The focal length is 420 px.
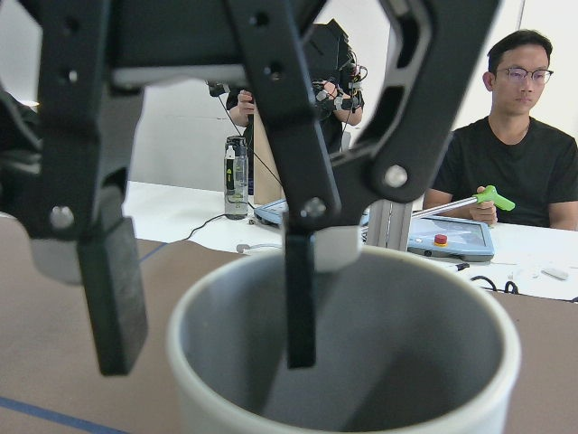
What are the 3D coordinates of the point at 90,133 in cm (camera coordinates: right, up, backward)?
(-4.6, 1.9, -9.7)

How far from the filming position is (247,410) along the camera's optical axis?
133mm

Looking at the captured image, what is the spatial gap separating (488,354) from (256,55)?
0.318ft

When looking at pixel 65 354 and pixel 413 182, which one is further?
pixel 65 354

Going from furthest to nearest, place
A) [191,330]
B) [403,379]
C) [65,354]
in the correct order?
[65,354], [403,379], [191,330]

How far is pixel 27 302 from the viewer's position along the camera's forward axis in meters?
0.569

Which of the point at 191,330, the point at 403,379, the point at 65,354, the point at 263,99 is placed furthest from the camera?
the point at 65,354

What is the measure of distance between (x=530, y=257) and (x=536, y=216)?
1.540 feet

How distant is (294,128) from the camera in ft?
0.318

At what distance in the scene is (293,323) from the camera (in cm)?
10.6

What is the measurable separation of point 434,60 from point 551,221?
5.147ft

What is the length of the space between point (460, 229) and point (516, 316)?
1.851ft

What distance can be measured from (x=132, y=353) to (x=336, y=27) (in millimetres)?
1203

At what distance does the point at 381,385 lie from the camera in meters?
0.143

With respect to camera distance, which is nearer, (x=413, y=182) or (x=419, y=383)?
(x=413, y=182)

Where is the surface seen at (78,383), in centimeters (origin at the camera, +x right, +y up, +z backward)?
(-21.7, -17.2, -42.7)

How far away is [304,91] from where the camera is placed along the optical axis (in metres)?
0.093

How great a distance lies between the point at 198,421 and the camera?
94 millimetres

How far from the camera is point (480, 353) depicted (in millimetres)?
115

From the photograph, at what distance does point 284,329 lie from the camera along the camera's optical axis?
0.141 m

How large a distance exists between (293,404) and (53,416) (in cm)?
34.9

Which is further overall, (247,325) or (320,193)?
(247,325)

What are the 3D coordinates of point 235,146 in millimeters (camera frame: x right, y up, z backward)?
(-153, 194, -1166)
